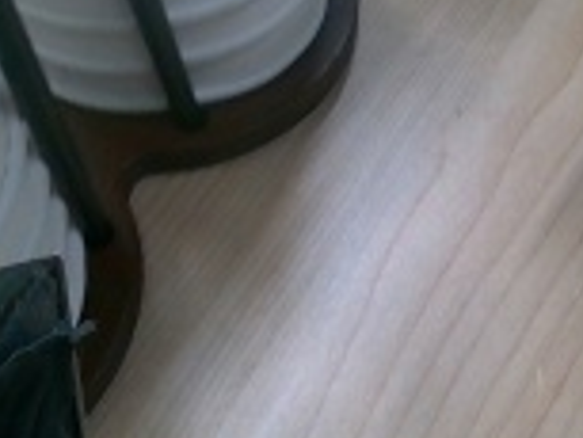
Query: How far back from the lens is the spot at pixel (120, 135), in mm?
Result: 210 mm, roughly.
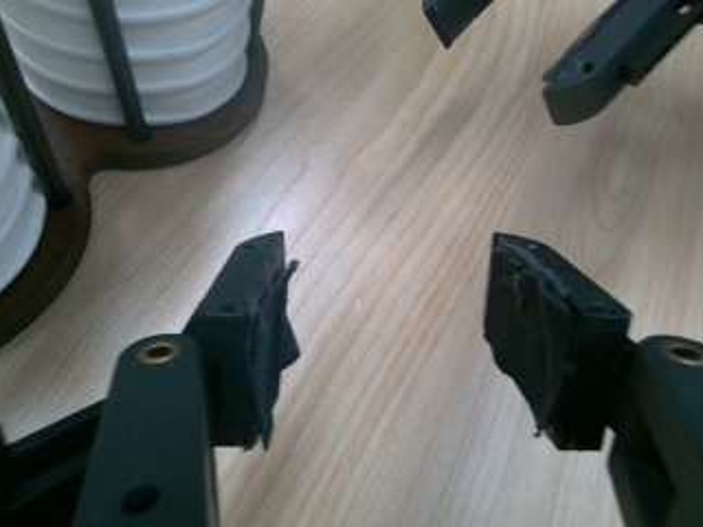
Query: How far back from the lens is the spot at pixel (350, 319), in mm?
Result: 172 mm, roughly.
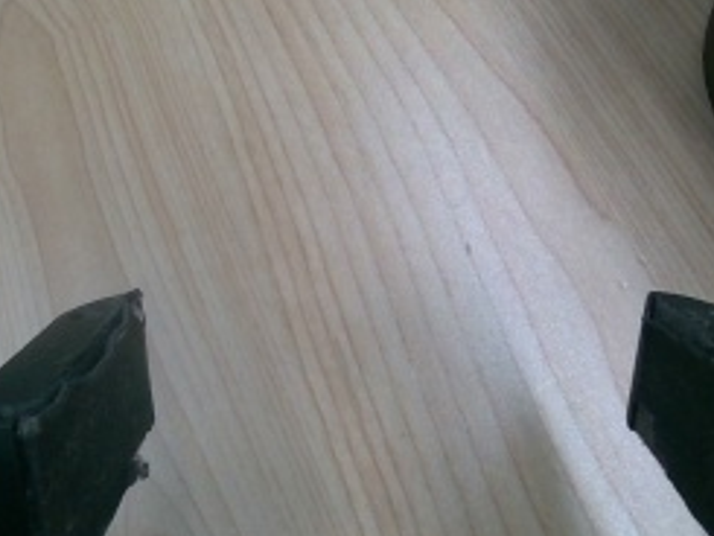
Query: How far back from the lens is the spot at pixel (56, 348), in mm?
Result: 77 mm, roughly.
